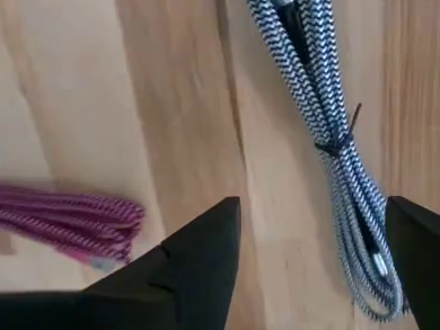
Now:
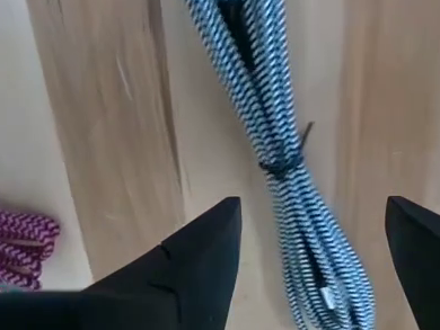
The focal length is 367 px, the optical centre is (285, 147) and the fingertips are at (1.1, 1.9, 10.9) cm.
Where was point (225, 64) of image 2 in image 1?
[285, 60]
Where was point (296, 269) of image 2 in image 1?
[349, 239]
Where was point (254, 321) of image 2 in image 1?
[311, 291]
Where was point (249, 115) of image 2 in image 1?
[306, 102]
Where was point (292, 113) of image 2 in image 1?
[343, 97]
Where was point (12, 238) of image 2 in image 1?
[107, 221]
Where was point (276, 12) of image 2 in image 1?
[327, 14]
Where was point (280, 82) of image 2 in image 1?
[331, 72]
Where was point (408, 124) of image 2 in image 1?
out of view
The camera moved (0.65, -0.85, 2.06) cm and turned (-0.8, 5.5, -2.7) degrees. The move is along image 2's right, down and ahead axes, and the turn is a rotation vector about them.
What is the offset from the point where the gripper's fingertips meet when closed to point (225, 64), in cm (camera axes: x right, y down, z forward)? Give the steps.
Match in image 1: (285, 60)
Lens distortion: small
Corrected for the turn = (285, 60) rotated by (0.8, -5.5, 2.7) degrees = (254, 53)
Disparity in x = 254 - 225 = 29 px
Pixels from centre = 254 - 285 = -31 px
Depth = (focal length · move right - pixels from centre · move ahead) / disparity = (367 · 0.65 - (-31) · 2.06) / 29 = (238.55 - (-63.86)) / 29 = 302.41 / 29 = 10.4 cm
Right of the camera = (x - centre x) · depth / focal length = (225 - 285) · 10.4 / 367 = -1.7 cm
Down from the camera = (y - centre y) · depth / focal length = (64 - 147) · 10.4 / 367 = -2.4 cm
Offset = (right, down, depth) - fingertips = (-1.7, -2.4, 10.4) - (1.1, 1.9, 10.9) = (-2.8, -4.3, -0.5) cm
If I closed now, would that point be between the fingertips? no
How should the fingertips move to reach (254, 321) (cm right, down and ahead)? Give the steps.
Match in image 1: (311, 291)
Lens distortion: small
Corrected for the turn = (311, 291) rotated by (0.8, -5.5, 2.7) degrees = (269, 285)
Disparity in y = 285 - 321 = -36 px
Pixels from centre = 285 - 147 = 138 px
Depth = (focal length · move down - pixels from centre · move ahead) / disparity = (367 · (-0.85) - 138 · 2.06) / (-36) = (-311.95 - 284.28) / (-36) = -596.23 / (-36) = 16.6 cm
Right of the camera = (x - centre x) · depth / focal length = (254 - 285) · 16.6 / 367 = -1.4 cm
Down from the camera = (y - centre y) · depth / focal length = (321 - 147) · 16.6 / 367 = 7.9 cm
Offset = (right, down, depth) - fingertips = (-1.4, 7.9, 16.6) - (1.1, 1.9, 10.9) = (-2.5, 6.0, 5.7) cm
If I closed now, would that point be between the fingertips? no
